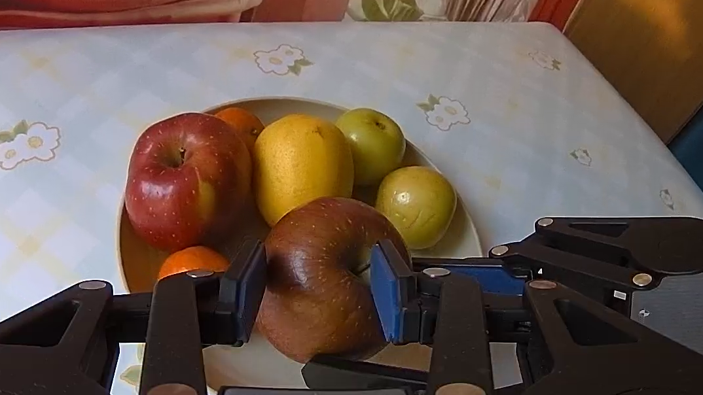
If this photo were printed on clear film and viewed from the front, would the small orange mandarin near (x=207, y=256) be on the right or left of the big dark-red apple near (x=316, y=309)?
left
After a horizontal flip of this frame, like a selfie preview, where would the red apple near (x=188, y=164) appear: left or right?
right
To crop this photo so the big dark-red apple near (x=316, y=309) is cut out but the small orange mandarin near (x=207, y=256) stays in, which side should be trimmed: left or right?
right
